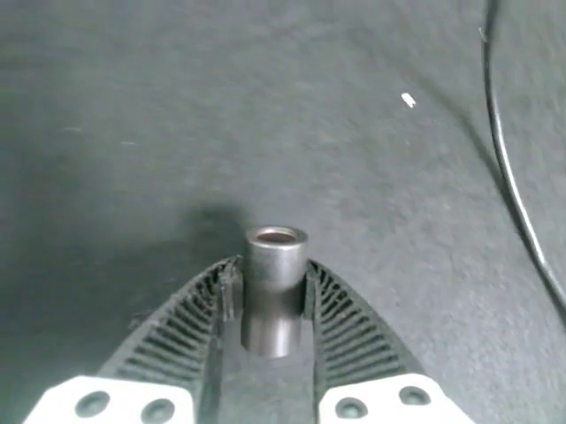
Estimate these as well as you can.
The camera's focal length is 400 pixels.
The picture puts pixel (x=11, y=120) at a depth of 0.150 m.
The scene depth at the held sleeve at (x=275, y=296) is 0.116 m.
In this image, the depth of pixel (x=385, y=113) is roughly 0.164 m.
